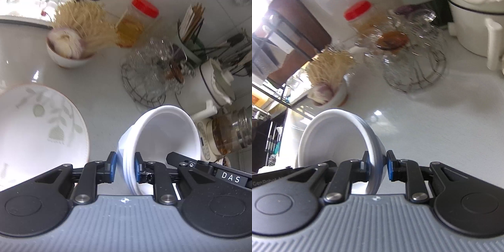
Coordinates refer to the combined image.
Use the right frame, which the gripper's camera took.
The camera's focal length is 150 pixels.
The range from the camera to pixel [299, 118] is 20.5in.
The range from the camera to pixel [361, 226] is 1.6in.
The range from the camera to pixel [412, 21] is 9.2in.
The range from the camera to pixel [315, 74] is 14.6in.
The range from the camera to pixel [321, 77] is 14.4in.
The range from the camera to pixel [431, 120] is 11.1in.
